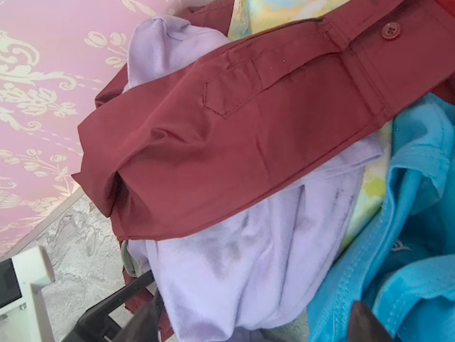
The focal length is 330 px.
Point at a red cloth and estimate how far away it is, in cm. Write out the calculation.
Location: (193, 144)
Endpoints: (244, 39), (307, 172)
Apparent size = sqrt((307 - 244)**2 + (172 - 39)**2) = 147 px
Actual size ~ 10.2 cm
Distance from the camera = focal length * actual size / apparent size = 330 * 10.2 / 147 = 22.9 cm
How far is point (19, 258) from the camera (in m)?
0.26
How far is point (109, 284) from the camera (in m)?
0.49
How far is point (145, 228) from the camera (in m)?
0.28
